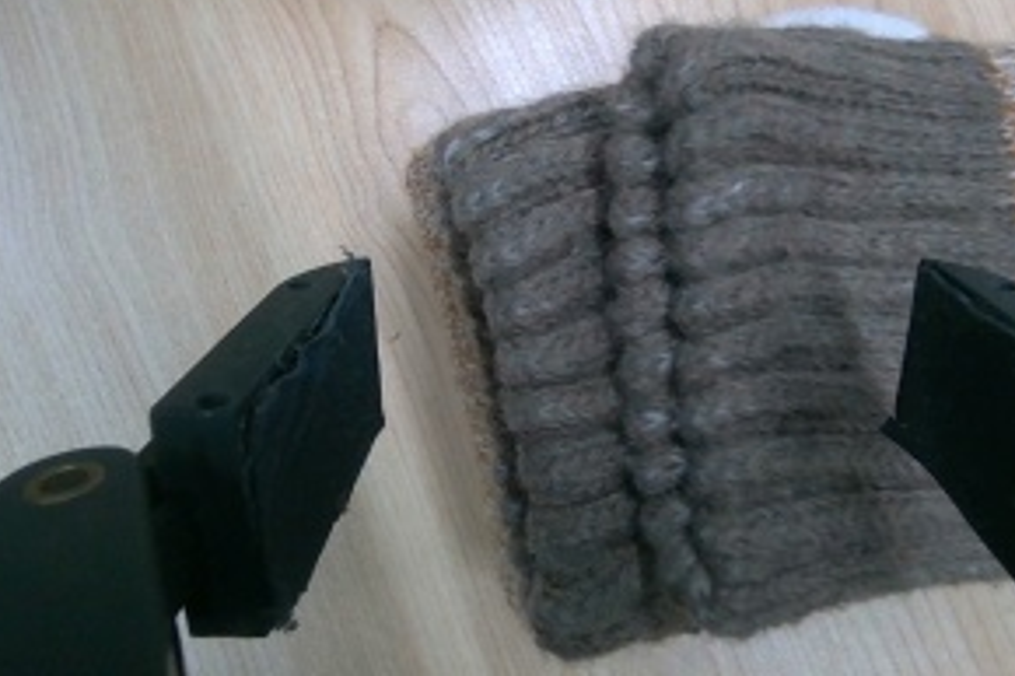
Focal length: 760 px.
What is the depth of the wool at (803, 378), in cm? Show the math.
True size ≈ 7.8 cm
Endpoints: (723, 31), (855, 600)
Apparent size = √((855 − 723)² + (600 − 31)²) = 584 px
Distance = focal length × true size / apparent size = 760 × 7.8 / 584 = 10.2 cm
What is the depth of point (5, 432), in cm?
15.9
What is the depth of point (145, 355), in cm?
16.5
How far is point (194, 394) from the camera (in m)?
0.067
